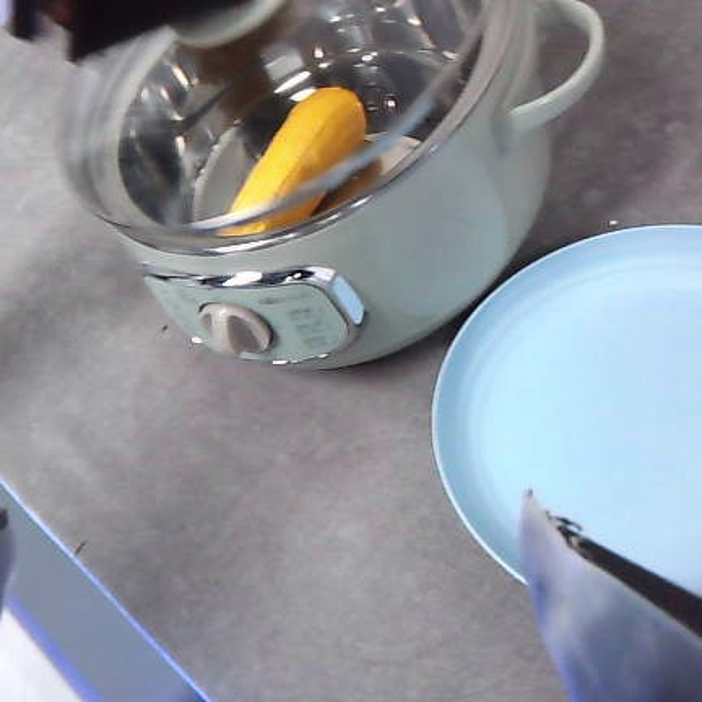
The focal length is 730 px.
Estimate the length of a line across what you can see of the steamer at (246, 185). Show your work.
Real size ≈ 24.8 cm
Opposite edges: (72, 185), (545, 185)
Apparent size = 545 - 72 = 473 px
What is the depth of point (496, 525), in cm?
35.8
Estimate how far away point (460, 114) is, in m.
0.314
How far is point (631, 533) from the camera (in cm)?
33.6
